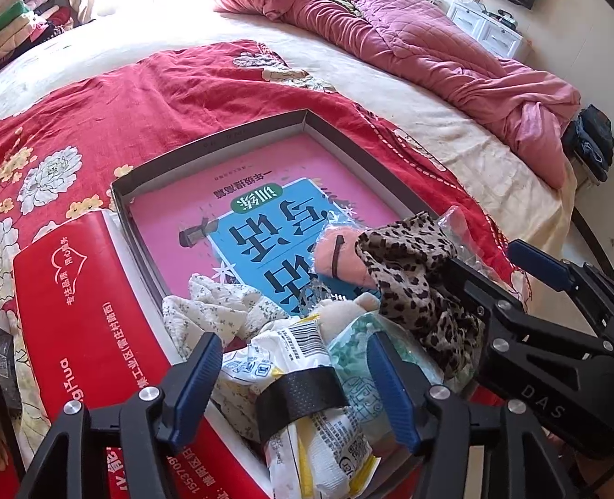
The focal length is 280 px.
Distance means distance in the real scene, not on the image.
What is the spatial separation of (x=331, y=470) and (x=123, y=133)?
38.4 cm

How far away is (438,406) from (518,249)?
15.5 cm

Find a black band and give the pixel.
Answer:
(304, 384)

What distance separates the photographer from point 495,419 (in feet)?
0.197

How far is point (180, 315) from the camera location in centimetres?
12.0

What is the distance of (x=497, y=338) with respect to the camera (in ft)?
0.277

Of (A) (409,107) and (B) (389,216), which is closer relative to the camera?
(B) (389,216)

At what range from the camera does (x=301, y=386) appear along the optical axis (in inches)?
3.88

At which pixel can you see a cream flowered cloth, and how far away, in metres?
[217, 306], 0.148 metres

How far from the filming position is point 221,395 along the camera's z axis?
111 mm

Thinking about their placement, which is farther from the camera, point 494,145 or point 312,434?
point 494,145

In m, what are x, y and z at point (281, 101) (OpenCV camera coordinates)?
(-0.031, -0.195, 0.333)

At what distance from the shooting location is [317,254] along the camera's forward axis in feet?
0.684

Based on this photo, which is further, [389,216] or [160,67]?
[160,67]

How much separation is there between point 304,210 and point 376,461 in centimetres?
20.1

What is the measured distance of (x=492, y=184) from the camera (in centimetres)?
35.9

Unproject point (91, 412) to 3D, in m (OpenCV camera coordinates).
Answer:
(-0.069, 0.051, 0.059)

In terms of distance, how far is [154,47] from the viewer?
18.06 inches

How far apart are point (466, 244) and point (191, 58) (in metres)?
0.535
